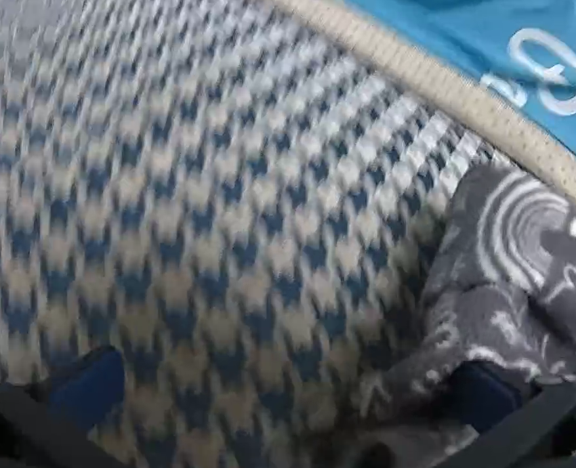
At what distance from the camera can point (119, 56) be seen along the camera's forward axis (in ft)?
0.850

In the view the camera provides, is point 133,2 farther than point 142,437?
Yes

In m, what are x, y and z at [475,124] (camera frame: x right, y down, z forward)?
(0.130, -0.076, 0.318)

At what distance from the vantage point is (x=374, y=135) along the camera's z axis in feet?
0.922

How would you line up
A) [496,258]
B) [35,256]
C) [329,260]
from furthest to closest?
[329,260], [35,256], [496,258]

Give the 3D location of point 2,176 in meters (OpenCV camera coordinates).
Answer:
(-0.132, -0.027, 0.198)

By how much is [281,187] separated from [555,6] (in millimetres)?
240

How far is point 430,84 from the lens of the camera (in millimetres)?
320

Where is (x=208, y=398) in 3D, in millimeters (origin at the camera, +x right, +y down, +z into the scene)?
(-29, 61, 175)

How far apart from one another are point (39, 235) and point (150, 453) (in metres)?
0.099

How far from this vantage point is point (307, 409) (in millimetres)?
183

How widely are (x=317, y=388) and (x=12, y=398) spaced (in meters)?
0.130

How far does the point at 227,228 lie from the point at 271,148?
2.21 inches

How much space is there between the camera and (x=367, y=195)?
9.95 inches

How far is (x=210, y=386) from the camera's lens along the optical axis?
177 mm

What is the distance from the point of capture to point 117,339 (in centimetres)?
17.5

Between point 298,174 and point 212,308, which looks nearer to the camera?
point 212,308

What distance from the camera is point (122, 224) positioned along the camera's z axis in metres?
0.203

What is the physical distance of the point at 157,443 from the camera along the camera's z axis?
0.521 ft

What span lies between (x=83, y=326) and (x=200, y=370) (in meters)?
0.048

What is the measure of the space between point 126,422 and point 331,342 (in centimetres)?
9.0

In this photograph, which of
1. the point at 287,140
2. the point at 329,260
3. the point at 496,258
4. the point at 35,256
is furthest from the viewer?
the point at 287,140

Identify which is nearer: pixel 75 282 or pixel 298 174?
pixel 75 282
